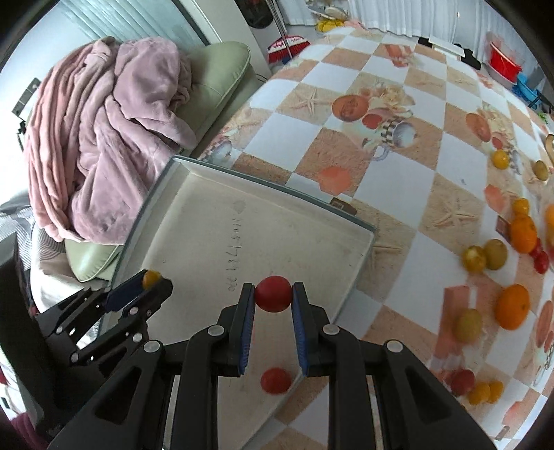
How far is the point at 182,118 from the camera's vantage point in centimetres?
49.7

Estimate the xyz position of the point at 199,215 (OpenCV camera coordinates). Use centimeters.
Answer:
(-7.3, -2.1, 20.7)

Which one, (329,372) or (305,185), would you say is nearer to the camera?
(329,372)

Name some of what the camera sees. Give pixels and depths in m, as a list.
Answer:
- checkered tablecloth (392, 194): 0.160 m
- red tomato (273, 293): 0.112 m

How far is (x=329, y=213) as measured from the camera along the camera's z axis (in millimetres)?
143

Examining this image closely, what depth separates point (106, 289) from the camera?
0.144m

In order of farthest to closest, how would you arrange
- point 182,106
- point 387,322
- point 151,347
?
point 182,106 > point 387,322 > point 151,347

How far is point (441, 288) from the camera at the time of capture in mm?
125

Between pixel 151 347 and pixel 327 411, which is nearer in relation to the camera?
pixel 151 347

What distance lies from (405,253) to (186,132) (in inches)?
20.34

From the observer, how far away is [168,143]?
0.425 meters

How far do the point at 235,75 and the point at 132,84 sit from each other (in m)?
0.334

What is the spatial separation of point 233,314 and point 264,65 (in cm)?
146.2

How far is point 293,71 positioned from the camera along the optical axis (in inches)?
9.45

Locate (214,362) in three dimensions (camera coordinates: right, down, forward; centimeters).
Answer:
(-2.0, 4.5, 6.4)

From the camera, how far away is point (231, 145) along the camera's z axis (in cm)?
22.6

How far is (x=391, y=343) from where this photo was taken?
65mm

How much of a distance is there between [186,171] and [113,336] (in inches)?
7.41
